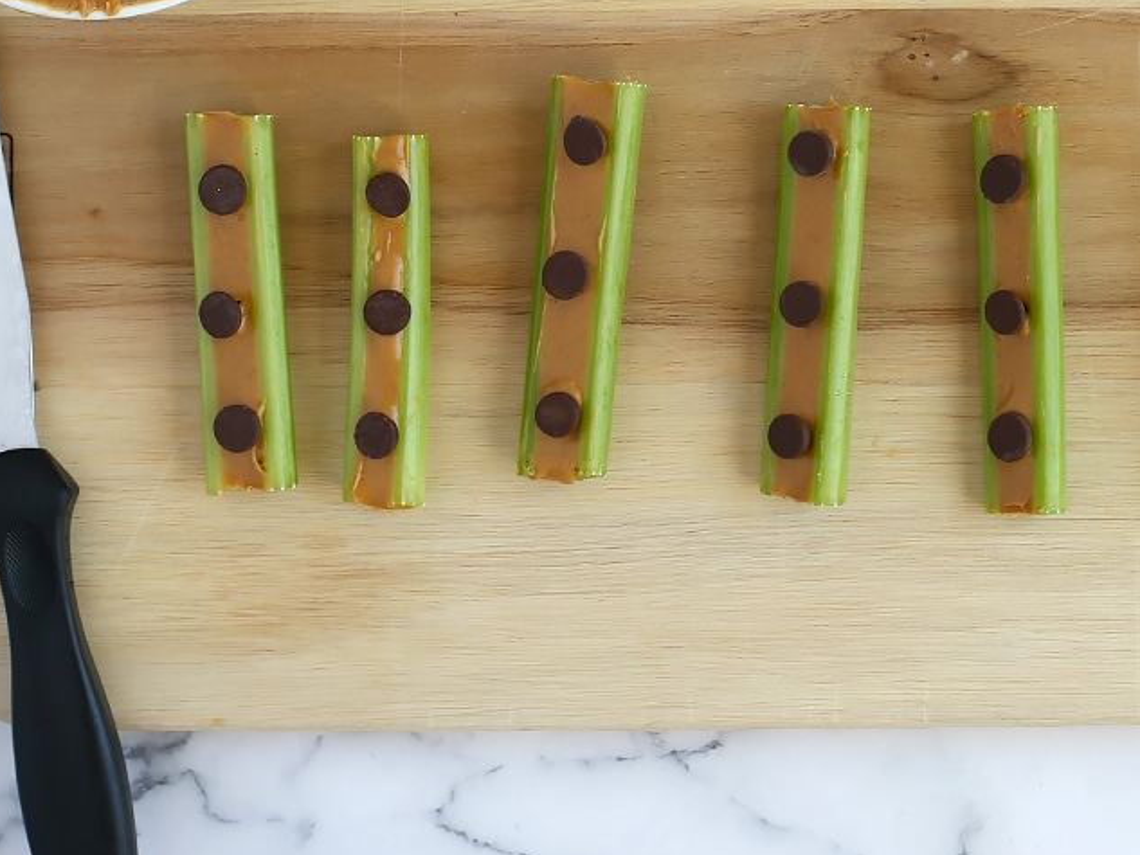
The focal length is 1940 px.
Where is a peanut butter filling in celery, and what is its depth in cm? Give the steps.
Position in the image: (580, 279)
Edge pixels: (559, 477), (602, 85)
Size in pixels = √((602 - 559)² + (477 - 85)²) = 394 px
True size ≈ 9.2 cm
Depth = focal length × true size / size in pixels = 1940 × 9.2 / 394 = 45.3 cm
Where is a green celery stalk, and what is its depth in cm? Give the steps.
Position in the image: (602, 283)
Edge pixels: (580, 474), (615, 85)
Size in pixels = √((615 - 580)² + (474 - 85)²) = 391 px
True size ≈ 9.1 cm
Depth = focal length × true size / size in pixels = 1940 × 9.1 / 391 = 45.2 cm
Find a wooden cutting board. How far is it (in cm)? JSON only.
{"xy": [735, 2], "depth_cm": 45.9}
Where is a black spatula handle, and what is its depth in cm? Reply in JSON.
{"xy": [56, 702], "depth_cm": 44.1}
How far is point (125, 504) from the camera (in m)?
0.462
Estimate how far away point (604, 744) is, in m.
0.484
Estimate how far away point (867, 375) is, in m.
0.463
